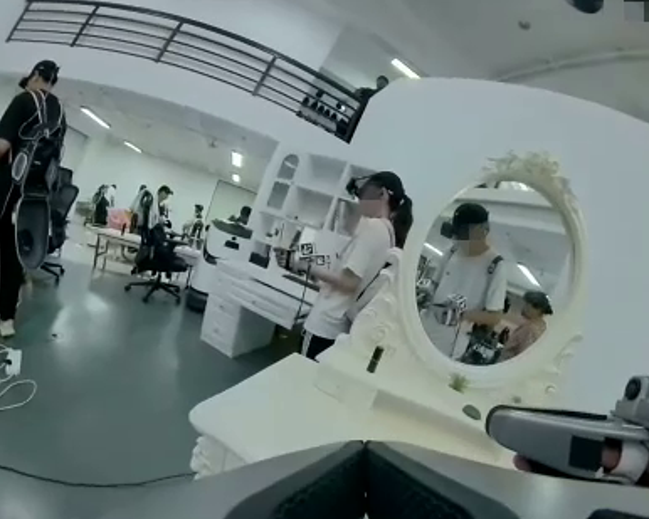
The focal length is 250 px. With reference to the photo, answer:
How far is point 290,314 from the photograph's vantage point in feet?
5.17

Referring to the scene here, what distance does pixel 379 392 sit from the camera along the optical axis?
0.56 meters

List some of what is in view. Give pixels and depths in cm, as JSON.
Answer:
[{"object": "table", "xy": [276, 419], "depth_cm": 45.6}]

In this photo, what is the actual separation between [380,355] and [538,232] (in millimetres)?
608

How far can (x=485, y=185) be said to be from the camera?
63.3 cm

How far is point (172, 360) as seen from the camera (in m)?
1.70

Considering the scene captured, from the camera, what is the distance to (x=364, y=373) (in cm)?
59.8

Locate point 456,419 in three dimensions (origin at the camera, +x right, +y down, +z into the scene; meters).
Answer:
(0.323, 0.392, 0.492)

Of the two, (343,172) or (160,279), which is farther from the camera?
(160,279)

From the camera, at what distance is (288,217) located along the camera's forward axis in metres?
2.33

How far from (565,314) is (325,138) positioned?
378.2 centimetres

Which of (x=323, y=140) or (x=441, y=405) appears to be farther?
(x=323, y=140)

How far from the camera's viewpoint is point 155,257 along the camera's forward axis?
270.8cm

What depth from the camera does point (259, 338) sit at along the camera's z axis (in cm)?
232.6

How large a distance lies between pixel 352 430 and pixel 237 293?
156.4 centimetres

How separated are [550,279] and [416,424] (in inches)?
23.24

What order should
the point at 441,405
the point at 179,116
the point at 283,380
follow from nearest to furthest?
the point at 441,405
the point at 283,380
the point at 179,116

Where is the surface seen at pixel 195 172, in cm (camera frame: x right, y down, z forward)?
(-238.4, -166.7, 465.2)
